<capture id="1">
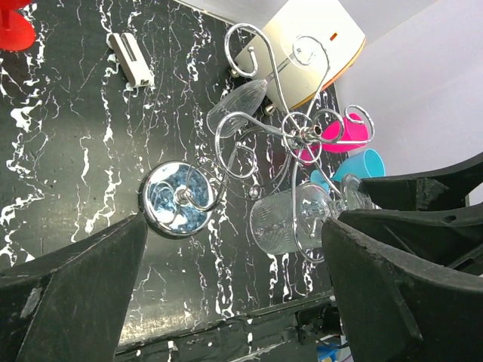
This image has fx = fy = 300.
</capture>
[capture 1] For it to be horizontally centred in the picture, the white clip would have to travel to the right.
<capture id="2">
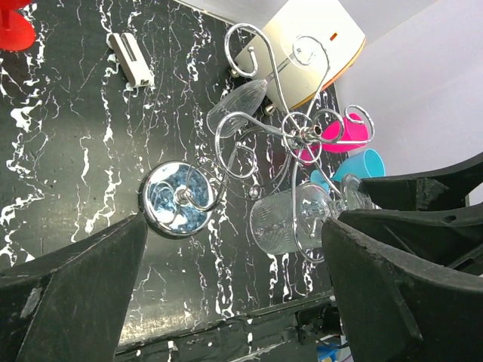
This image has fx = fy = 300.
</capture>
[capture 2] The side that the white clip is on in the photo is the left.
